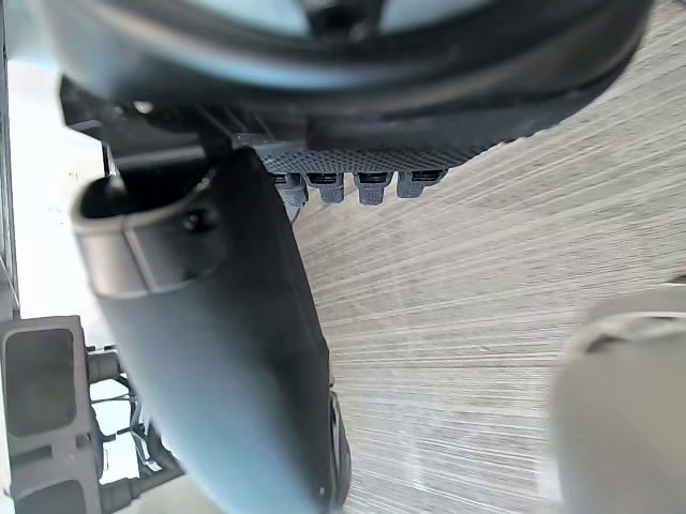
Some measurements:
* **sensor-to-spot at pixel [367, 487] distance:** 903 mm
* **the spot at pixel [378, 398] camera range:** 849 mm
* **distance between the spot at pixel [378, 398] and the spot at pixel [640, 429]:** 734 mm
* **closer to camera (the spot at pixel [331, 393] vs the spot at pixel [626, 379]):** the spot at pixel [331, 393]
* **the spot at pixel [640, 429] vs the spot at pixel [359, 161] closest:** the spot at pixel [359, 161]
